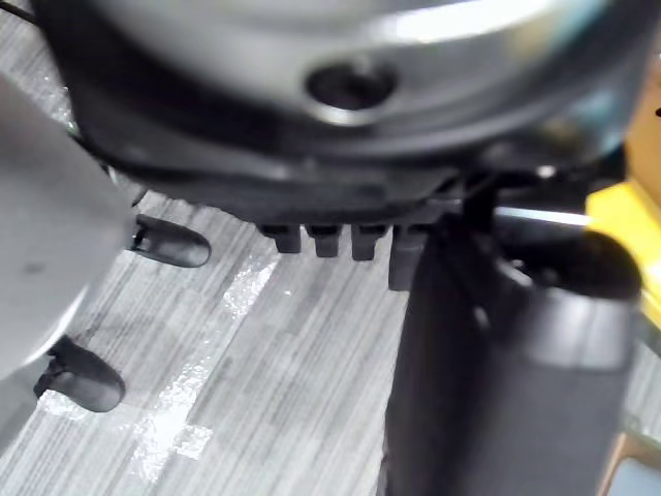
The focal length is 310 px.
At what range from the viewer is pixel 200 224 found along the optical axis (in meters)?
0.538

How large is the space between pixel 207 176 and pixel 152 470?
68.4 centimetres

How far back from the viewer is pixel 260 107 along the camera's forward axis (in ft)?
0.142

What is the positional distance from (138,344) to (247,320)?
0.589 ft

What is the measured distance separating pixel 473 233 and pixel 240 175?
0.132 ft

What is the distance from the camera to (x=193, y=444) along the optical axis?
21.82 inches

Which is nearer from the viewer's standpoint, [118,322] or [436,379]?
[436,379]

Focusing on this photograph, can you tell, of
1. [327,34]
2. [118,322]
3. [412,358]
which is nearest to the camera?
[327,34]

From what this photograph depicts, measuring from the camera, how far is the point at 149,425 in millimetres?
536

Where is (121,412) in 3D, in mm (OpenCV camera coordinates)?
(-377, 249, 524)

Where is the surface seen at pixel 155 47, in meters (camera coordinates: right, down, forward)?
(-0.025, -0.029, 0.040)

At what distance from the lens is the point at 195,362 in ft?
1.811

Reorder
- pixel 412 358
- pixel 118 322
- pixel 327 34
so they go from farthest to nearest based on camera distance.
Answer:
1. pixel 118 322
2. pixel 412 358
3. pixel 327 34

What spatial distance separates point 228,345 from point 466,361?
0.581 metres

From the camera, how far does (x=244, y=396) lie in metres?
0.574

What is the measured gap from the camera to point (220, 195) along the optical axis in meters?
0.062

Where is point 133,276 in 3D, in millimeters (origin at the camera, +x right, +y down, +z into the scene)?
(-355, 19, 524)

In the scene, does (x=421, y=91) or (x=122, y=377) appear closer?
(x=421, y=91)

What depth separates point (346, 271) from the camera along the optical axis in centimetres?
59.7

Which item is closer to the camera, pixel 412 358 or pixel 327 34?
pixel 327 34

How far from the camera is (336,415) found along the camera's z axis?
61.5 cm

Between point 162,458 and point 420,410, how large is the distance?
66.6cm

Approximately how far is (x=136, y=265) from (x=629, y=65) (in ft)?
2.046
